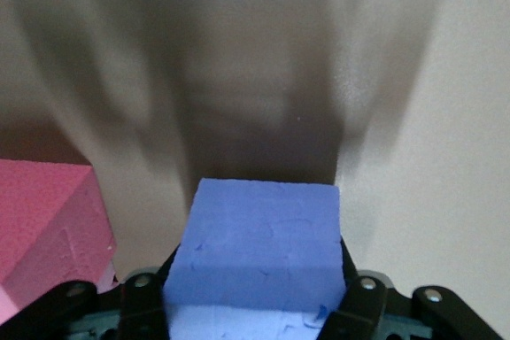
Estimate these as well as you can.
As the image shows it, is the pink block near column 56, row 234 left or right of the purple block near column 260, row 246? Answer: Left.
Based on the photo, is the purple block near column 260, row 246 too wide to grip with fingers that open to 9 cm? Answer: No.
